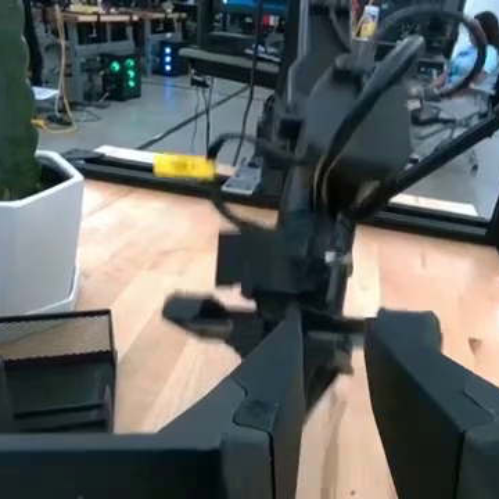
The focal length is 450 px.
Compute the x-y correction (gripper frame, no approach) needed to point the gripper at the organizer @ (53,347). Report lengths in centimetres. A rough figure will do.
You'd move 21 centimetres left and 14 centimetres down.
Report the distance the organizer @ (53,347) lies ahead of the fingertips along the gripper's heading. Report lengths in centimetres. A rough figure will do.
22 centimetres in the pointing direction.
